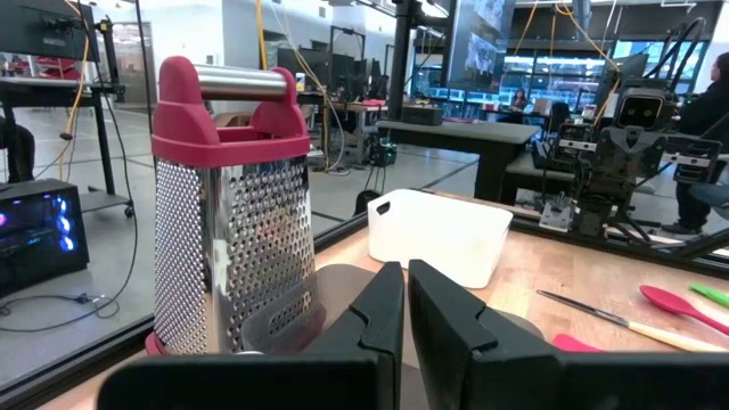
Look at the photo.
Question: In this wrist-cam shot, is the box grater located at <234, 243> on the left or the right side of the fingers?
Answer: The box grater located at <234, 243>? left.

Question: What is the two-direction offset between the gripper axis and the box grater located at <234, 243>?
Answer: The gripper should go 11.0 centimeters to the left and 6.2 centimeters down.

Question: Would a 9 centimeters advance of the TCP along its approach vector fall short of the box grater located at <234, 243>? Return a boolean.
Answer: True

